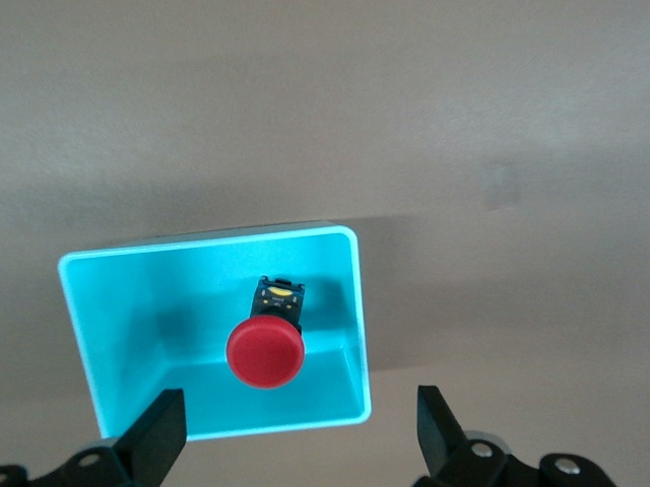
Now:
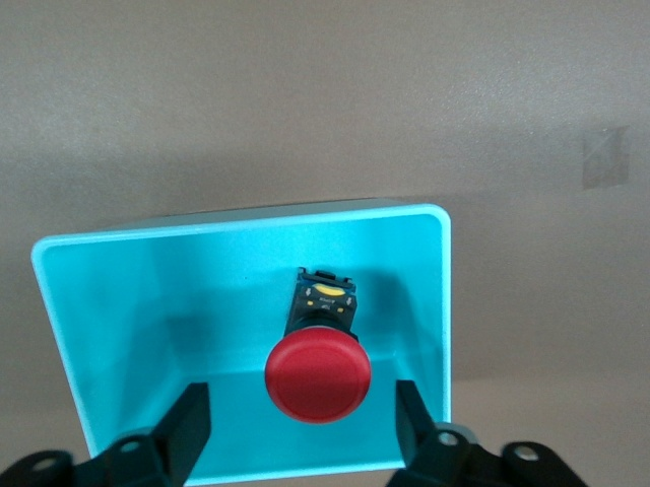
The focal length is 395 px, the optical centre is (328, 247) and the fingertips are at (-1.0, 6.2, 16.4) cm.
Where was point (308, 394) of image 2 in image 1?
[257, 365]
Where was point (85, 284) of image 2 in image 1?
[95, 288]
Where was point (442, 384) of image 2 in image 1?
[363, 365]
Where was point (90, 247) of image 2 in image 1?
[100, 260]
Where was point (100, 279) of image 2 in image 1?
[106, 285]
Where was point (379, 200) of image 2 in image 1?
[323, 222]
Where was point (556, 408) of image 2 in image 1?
[478, 389]
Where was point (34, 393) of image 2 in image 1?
[52, 383]
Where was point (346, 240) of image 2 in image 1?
[300, 254]
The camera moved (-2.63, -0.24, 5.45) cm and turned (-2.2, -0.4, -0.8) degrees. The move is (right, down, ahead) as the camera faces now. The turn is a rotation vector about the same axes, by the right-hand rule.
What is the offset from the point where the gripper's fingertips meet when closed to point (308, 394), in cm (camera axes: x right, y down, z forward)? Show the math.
In image 1: (257, 365)
Lens distortion: small
Without the rotation = (257, 365) rotated by (2.2, 0.4, 0.8) degrees = (259, 348)
Disparity in x = 259 - 308 = -49 px
Pixels from centre = 259 - 328 = -69 px
Depth = (focal length * move right - pixels from centre * move ahead) / disparity = (395 * (-2.63) - (-69) * 5.45) / (-49) = (-1038.85 - (-376.05)) / (-49) = -662.8 / (-49) = 13.5 cm
Right of the camera = (x - centre x) * depth / focal length = (308 - 328) * 13.5 / 395 = -0.7 cm
Down from the camera = (y - centre y) * depth / focal length = (394 - 247) * 13.5 / 395 = 5.0 cm
Offset = (right, down, depth) - fingertips = (-0.7, 5.0, 13.5) - (-1.0, 6.2, 16.4) = (0.3, -1.2, -2.9) cm
Would the fingertips close on that exact spot? maybe
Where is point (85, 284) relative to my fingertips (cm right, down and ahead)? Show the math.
In image 1: (95, 288)
Lens distortion: small
Without the rotation = (95, 288) rotated by (2.2, 0.4, 0.8) degrees = (99, 269)
Disparity in y = 269 - 284 = -15 px
Pixels from centre = 269 - 247 = 22 px
Depth = (focal length * move down - pixels from centre * move ahead) / disparity = (395 * (-0.24) - 22 * 5.45) / (-15) = (-94.8 - 119.9) / (-15) = -214.7 / (-15) = 14.3 cm
Right of the camera = (x - centre x) * depth / focal length = (85 - 328) * 14.3 / 395 = -8.8 cm
Down from the camera = (y - centre y) * depth / focal length = (284 - 247) * 14.3 / 395 = 1.3 cm
Offset = (right, down, depth) - fingertips = (-8.8, 1.3, 14.3) - (-1.0, 6.2, 16.4) = (-7.8, -4.9, -2.1) cm
Would the fingertips close on that exact spot? no
